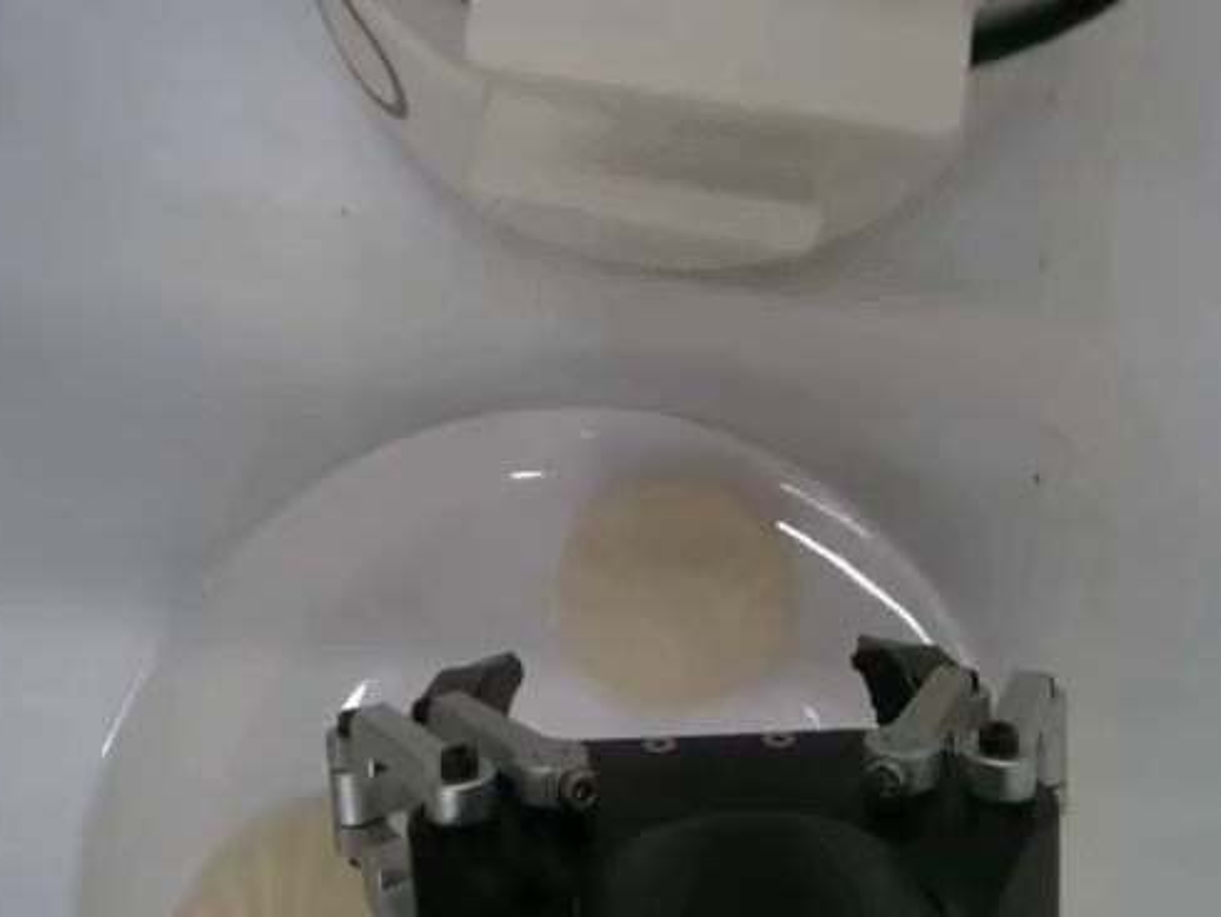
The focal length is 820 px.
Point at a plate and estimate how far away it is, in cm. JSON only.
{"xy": [392, 579], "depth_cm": 29.3}
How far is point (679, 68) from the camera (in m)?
0.134
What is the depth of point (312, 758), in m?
0.287
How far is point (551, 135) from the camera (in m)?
0.189
